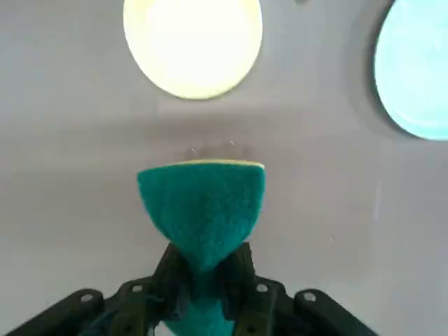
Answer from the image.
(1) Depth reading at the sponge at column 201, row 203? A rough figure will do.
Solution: about 12 centimeters
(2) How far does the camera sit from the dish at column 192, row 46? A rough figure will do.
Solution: about 27 centimeters
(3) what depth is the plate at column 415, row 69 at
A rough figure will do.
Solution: about 29 centimeters
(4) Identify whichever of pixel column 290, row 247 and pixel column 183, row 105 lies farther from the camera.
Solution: pixel column 290, row 247
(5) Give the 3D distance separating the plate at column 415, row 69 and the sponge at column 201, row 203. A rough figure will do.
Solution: about 30 centimeters
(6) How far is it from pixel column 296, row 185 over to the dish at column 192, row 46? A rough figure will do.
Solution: about 20 centimeters
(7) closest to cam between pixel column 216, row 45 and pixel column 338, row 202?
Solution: pixel column 216, row 45
